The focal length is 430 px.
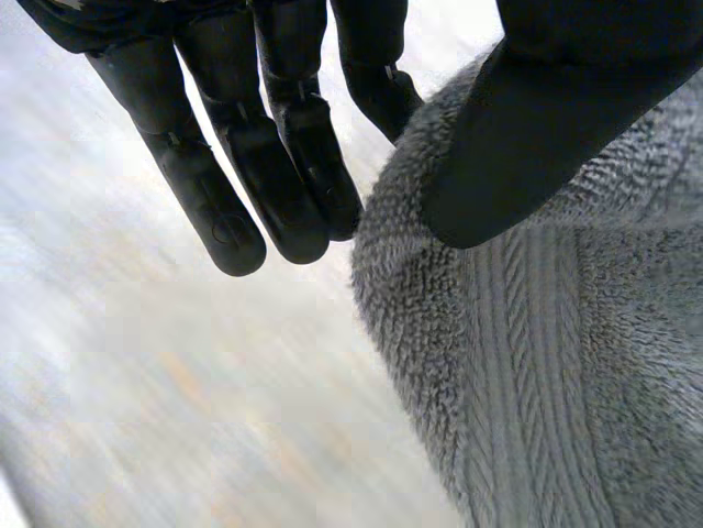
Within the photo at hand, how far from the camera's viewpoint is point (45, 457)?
0.51 metres

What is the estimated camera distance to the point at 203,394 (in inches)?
20.68

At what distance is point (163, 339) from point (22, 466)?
21.2 centimetres

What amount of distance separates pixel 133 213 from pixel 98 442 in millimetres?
303

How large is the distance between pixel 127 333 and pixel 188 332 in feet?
0.26

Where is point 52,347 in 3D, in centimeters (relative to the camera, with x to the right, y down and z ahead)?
(-38.9, 10.3, 55.3)

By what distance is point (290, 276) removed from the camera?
57.1cm

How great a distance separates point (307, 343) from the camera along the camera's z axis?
1.775 ft

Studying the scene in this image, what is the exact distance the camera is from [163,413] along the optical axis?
520mm

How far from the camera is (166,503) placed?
488mm

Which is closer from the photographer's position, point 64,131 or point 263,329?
point 263,329

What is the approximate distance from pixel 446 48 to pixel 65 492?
0.80 meters

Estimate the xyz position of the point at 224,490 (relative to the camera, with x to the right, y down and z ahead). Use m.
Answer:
(-0.147, 0.254, 0.490)

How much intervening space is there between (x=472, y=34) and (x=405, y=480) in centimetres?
66.3

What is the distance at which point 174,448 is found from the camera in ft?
1.66

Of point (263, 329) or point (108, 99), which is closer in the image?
point (263, 329)

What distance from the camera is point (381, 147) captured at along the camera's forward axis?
2.067 feet

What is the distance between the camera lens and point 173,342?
0.55 m

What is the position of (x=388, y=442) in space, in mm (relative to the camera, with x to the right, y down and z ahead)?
(41, 203, 499)

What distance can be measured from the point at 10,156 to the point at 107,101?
0.540ft

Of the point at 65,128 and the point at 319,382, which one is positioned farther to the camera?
the point at 65,128
